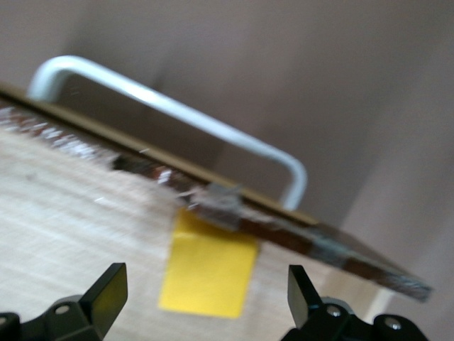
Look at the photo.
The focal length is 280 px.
Input: gripper-frame offset to the block in cm?
Output: 0.1 left, 0.0 down, 0.3 back
